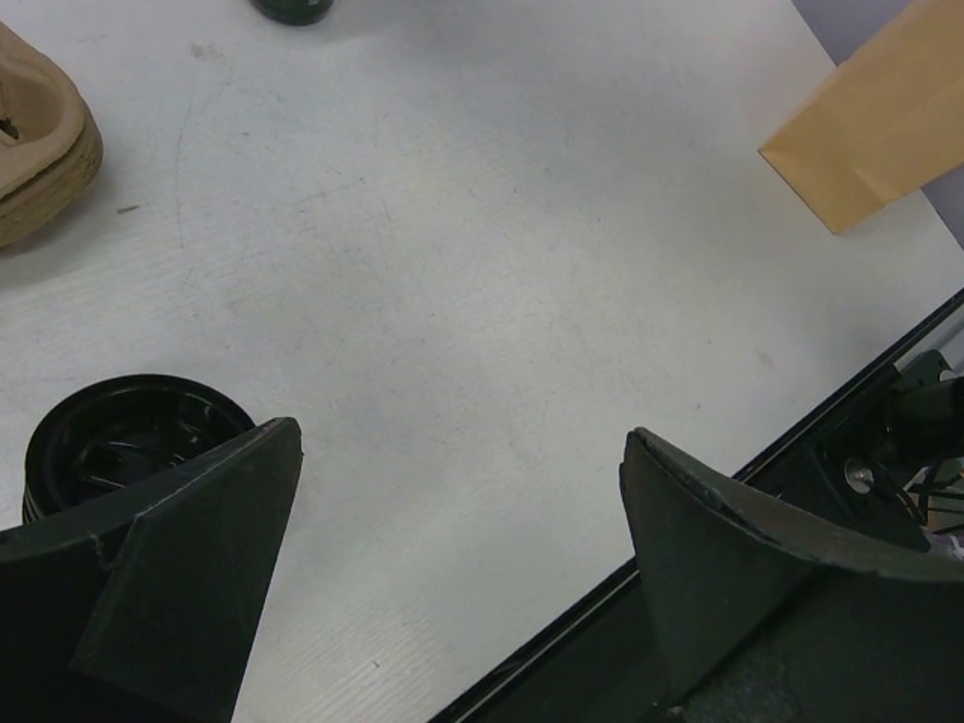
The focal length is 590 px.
How deep is the black lid near x=122, y=430 relative to the fingertips, in the gripper's pointing direction? Use m. Leave out the unit.
Answer:
0.062
Should the hand be moved left or right to match up with the black lid near x=122, y=430?
Answer:
left
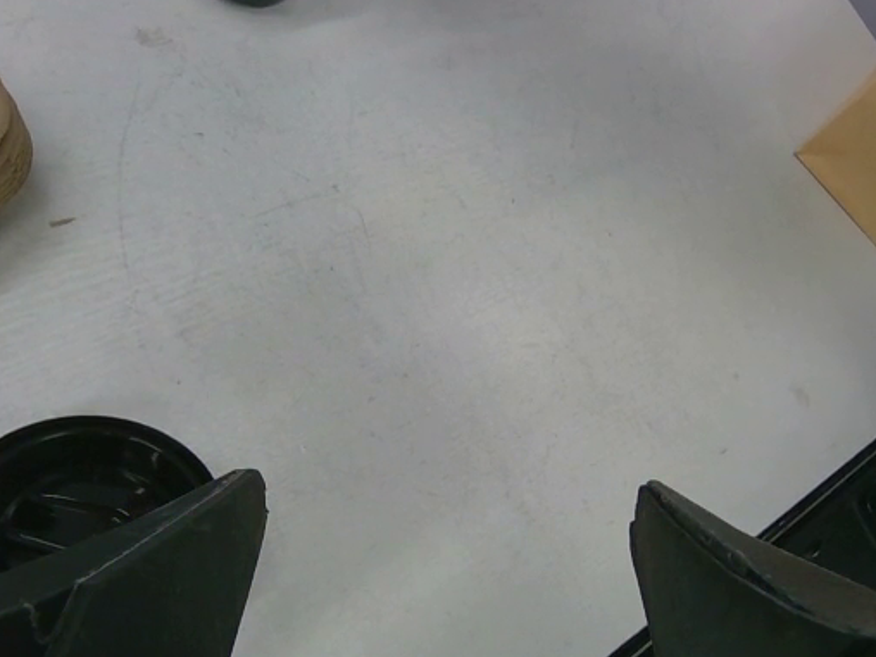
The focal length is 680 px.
How deep is the black lid near x=64, y=481 relative to the fingertips, in the gripper's pointing direction? Use m. Leave out the unit.
Answer:
0.061
Should the hand be moved left or right to match up with the black lid near x=64, y=481?
Answer:
left
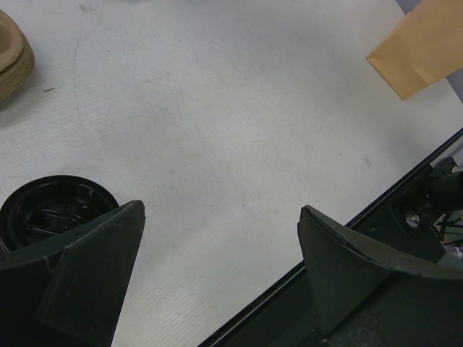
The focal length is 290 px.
How deep is the black lid near x=52, y=205 relative to the fingertips, in the gripper's pointing direction? Use m. Leave out the unit.
Answer:
0.056
Should the hand be moved left or right to match up with the black lid near x=52, y=205?
Answer:
left
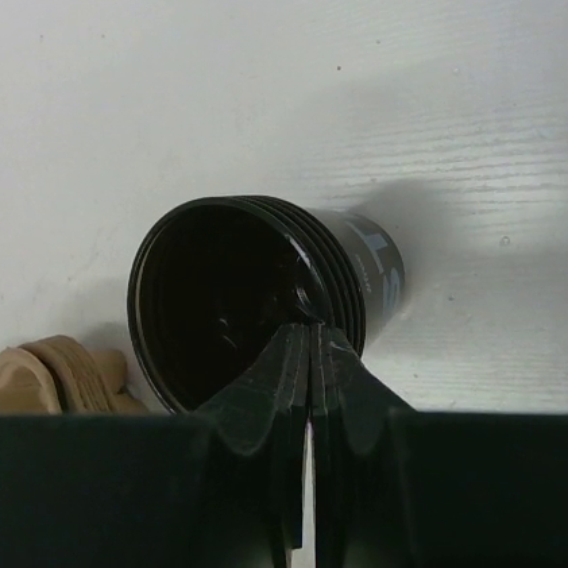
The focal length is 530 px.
How deep is the dark cup near x=230, y=267 relative to the fingertips, in the gripper's pointing direction? Use m. Leave out the unit.
Answer:
0.049
Should the hand be moved left or right to match up with the dark cup near x=230, y=267?
Answer:
left
